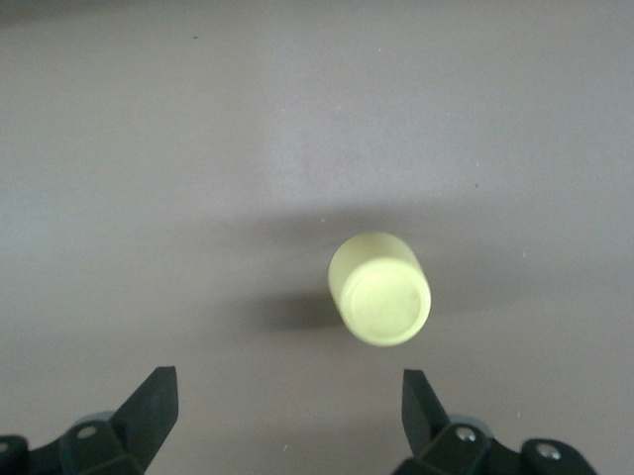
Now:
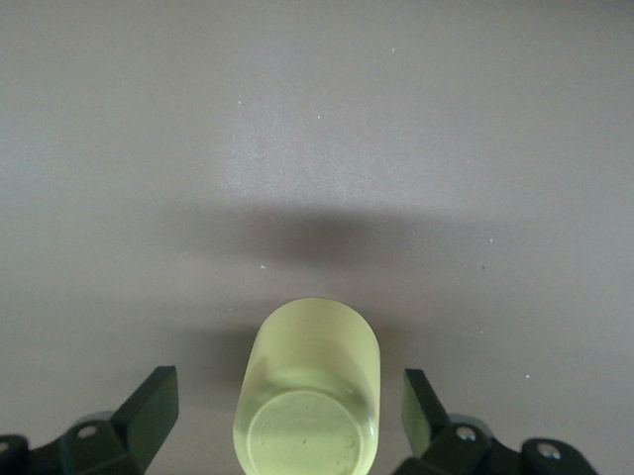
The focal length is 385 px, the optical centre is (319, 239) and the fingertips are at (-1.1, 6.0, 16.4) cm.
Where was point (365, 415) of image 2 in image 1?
[419, 276]
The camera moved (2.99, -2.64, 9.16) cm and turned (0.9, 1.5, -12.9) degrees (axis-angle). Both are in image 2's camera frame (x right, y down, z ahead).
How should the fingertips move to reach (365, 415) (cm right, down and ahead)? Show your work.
Same point in image 1: (419, 276)
Lens distortion: small
With the camera's turn undone = (419, 276) rotated by (-0.9, -1.5, 12.9) degrees = (397, 302)
Parallax in y = 302 - 415 = -113 px
Pixels from centre = 302 - 239 = 63 px
Depth = (focal length * move down - pixels from centre * move ahead) / parallax = (385 * (-2.64) - 63 * 9.16) / (-113) = (-1016.4 - 577.08) / (-113) = -1593.48 / (-113) = 14.1 cm
Right of the camera = (x - centre x) * depth / focal length = (365 - 319) * 14.1 / 385 = 1.7 cm
Down from the camera = (y - centre y) * depth / focal length = (415 - 239) * 14.1 / 385 = 6.4 cm
From the fingertips = (right, down, depth) - fingertips = (1.7, 6.4, 14.1) - (-1.1, 6.0, 16.4) = (2.8, 0.4, -2.3) cm
If I closed now, would that point be between the fingertips? maybe
